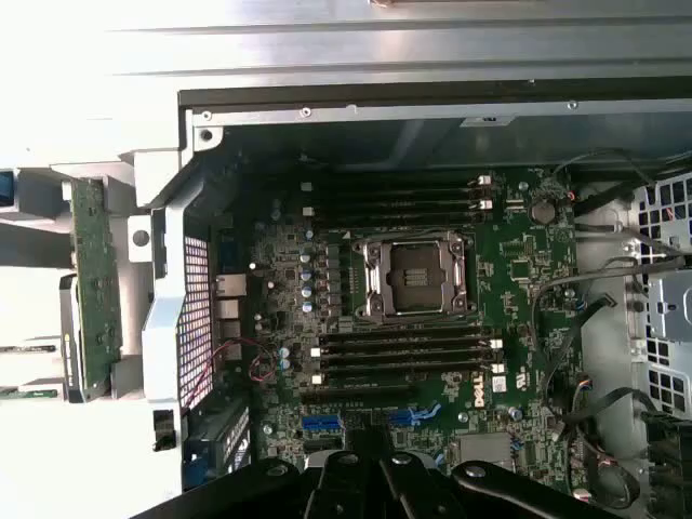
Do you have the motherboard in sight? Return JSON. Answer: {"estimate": true}
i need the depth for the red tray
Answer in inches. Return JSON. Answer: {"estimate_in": null}
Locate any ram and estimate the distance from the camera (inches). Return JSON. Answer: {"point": [92, 283], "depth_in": 12.2}
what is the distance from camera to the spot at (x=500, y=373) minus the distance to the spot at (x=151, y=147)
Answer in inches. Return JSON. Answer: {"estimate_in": 5.9}
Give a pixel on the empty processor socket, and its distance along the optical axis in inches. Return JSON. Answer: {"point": [416, 276], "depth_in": 14.1}
